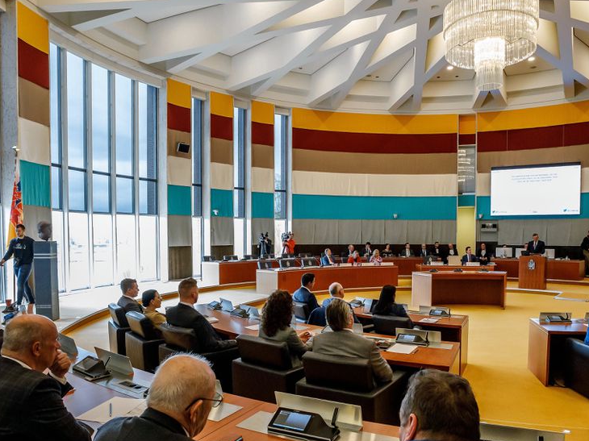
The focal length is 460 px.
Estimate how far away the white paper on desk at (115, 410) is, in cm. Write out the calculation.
Edges: (76, 418), (145, 401)
True size ~ 35.6 cm
Apparent size = sqrt((145 - 76)**2 + (418 - 401)**2) = 71 px
Distance = focal length * true size / apparent size = 460 * 35.6 / 71 = 230.6 cm
